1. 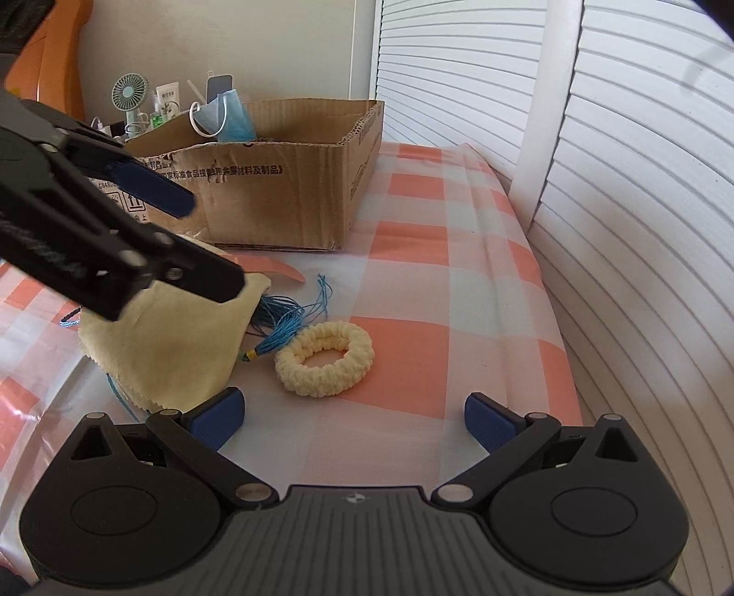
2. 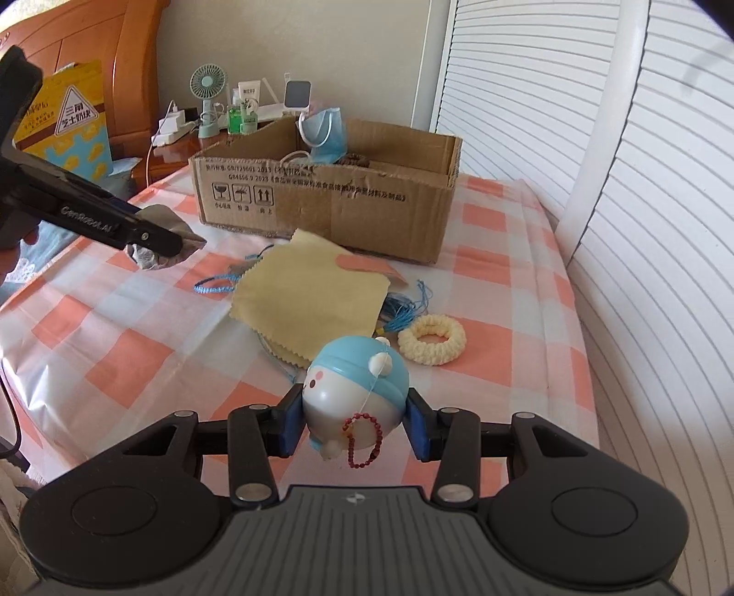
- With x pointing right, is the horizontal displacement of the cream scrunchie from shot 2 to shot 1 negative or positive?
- negative
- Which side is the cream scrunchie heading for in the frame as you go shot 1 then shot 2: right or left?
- right
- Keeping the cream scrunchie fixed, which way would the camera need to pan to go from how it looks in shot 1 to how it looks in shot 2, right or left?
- left
